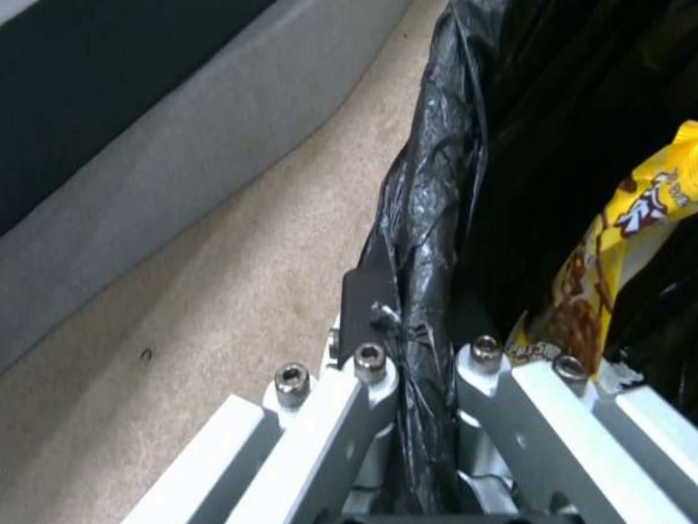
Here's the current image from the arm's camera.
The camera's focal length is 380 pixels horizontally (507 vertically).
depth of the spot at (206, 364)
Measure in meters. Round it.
0.50 meters
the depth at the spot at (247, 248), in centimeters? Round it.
58 centimeters
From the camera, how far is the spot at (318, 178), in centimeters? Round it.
63 centimeters
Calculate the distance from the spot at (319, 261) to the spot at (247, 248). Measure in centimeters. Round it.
12 centimeters
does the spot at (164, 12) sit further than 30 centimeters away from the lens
yes
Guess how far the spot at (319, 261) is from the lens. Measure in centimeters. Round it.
55 centimeters
